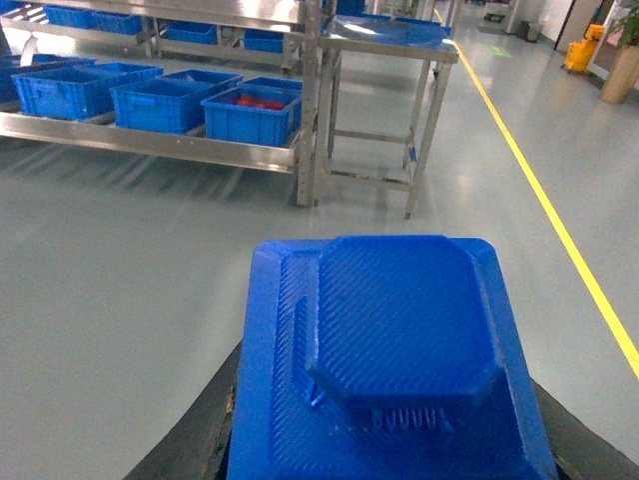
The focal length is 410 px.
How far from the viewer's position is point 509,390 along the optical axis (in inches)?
2.56

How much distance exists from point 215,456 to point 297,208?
197.7cm

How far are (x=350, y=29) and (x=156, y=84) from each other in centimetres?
101.8

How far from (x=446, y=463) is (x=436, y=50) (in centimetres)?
172.8

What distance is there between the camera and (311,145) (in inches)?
71.01

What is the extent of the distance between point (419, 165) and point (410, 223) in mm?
299

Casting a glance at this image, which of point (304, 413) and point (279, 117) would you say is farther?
point (279, 117)

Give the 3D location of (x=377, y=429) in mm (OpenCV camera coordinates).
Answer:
(7, 27, 61)

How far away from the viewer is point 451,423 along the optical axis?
0.06m

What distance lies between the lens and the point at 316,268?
0.07 metres

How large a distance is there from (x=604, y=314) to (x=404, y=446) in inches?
74.09

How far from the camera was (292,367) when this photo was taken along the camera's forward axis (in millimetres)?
65

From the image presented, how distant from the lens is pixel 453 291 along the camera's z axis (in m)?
0.07

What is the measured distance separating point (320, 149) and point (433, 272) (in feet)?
6.05

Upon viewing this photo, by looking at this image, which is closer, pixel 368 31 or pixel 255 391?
pixel 255 391

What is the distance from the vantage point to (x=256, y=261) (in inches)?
2.90

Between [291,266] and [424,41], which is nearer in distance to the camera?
[291,266]

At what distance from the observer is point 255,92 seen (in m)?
2.05

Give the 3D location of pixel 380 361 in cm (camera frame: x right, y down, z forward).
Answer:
(0.8, 1.7, 6.0)

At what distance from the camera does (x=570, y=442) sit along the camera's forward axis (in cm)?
6.4

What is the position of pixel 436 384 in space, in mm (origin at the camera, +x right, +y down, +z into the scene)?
(16, 19, 58)
